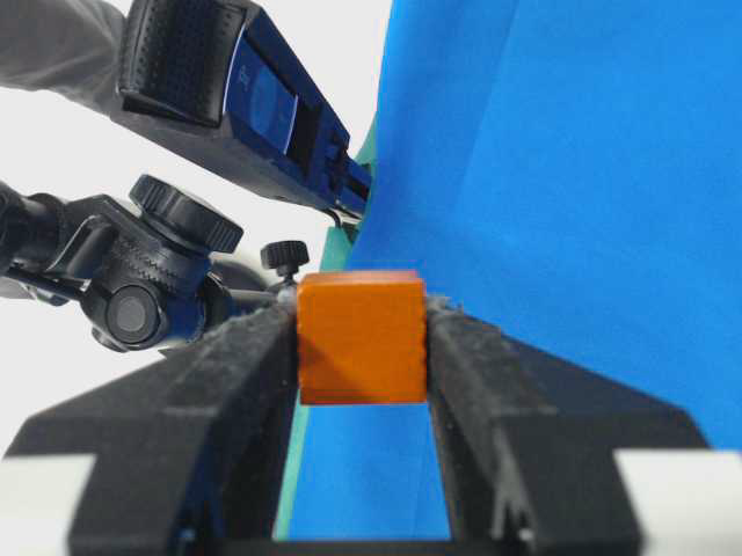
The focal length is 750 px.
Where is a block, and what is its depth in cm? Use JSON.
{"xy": [361, 337], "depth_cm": 13.3}
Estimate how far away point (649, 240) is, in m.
0.38
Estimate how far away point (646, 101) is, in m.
0.38
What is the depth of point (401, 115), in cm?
39.5
